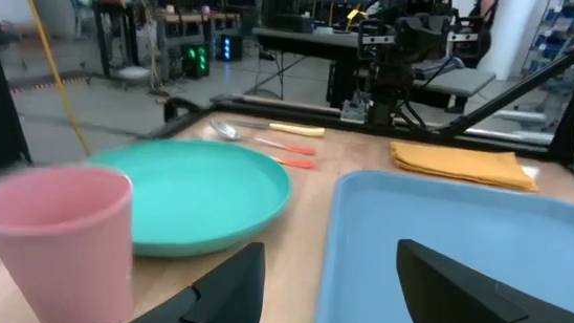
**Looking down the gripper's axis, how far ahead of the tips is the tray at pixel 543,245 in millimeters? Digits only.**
260

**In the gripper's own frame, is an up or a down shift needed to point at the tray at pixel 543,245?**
down

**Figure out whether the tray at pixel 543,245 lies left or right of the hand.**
right

